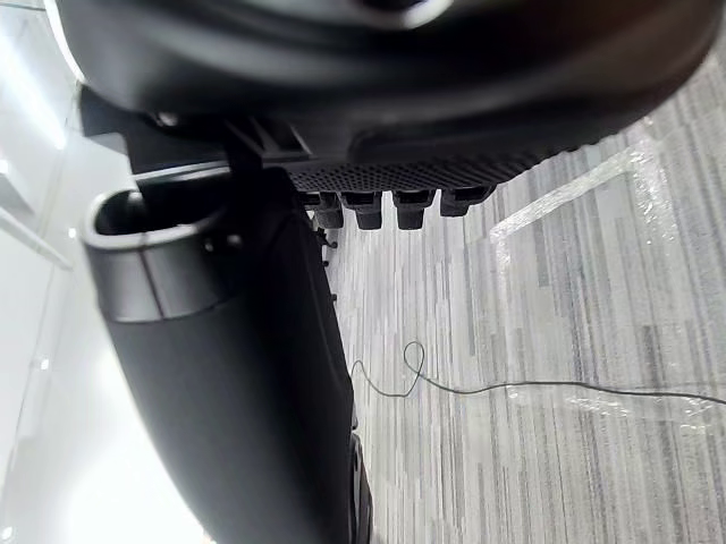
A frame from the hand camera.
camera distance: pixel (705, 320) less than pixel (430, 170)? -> no
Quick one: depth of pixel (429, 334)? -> ~1418 millimetres
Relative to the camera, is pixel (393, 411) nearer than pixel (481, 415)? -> no
